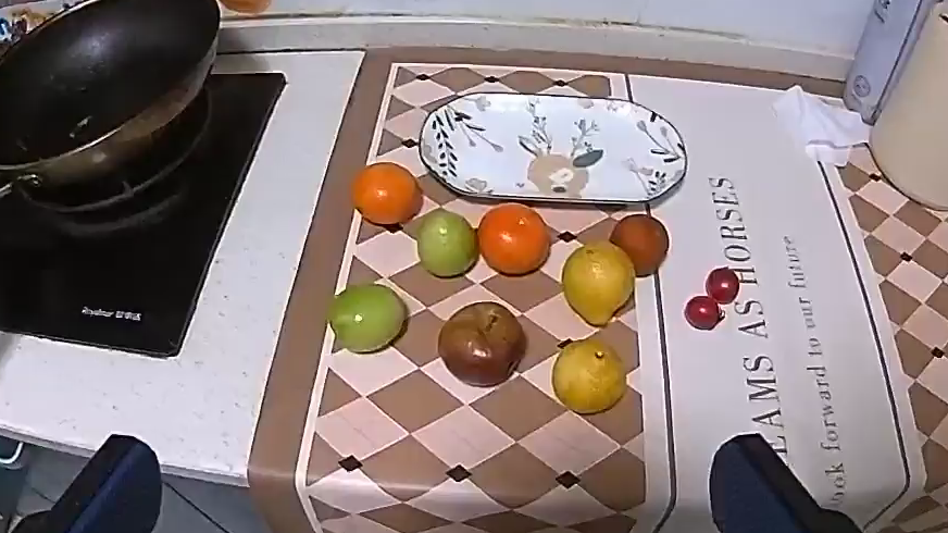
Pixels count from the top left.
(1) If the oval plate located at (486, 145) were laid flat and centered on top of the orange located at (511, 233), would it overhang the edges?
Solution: Yes
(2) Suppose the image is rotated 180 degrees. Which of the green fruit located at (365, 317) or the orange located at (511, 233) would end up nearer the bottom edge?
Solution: The orange
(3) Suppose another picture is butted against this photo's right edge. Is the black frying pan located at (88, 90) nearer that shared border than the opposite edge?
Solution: No
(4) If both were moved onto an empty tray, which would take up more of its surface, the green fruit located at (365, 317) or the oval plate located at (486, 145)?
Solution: The oval plate
